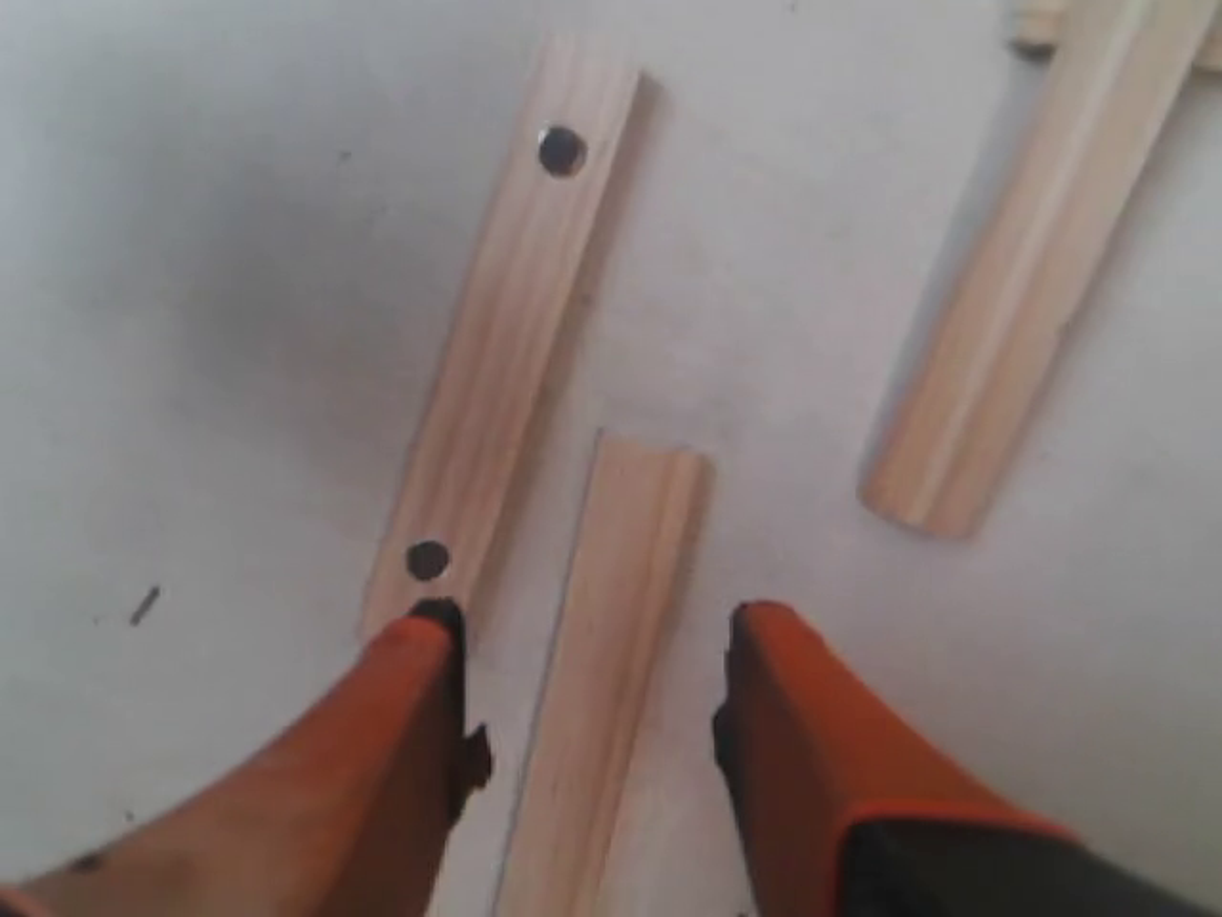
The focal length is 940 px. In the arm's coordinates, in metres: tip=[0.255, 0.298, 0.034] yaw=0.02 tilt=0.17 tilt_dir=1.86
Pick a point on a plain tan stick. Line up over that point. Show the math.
Plain tan stick: at (615, 633)
Going straight down, the gripper lands at: (612, 548)
Error right in the image ≈ 0.001 m
Error up in the image ≈ -0.015 m
Image right, in the arm's axes = (cos(yaw), sin(yaw)) = (cos(0.02), sin(0.02)) = (1.000, 0.020)
Image up, in the arm's axes = (-sin(yaw), cos(yaw)) = (-0.020, 1.000)
Move = error right * image right + error up * image up = 0.001 * (1.000, 0.020) + (-0.015) * (-0.020, 1.000) = (0.001, -0.015) m
Target = tip + move = (0.255, 0.298) + (0.001, -0.015) = (0.256, 0.283) m
Distance to move = sqrt(0.001^2 + (-0.015)^2) = 0.015 m
Already lined up (within 0.02 m)? 0.015 < 0.02, so yes
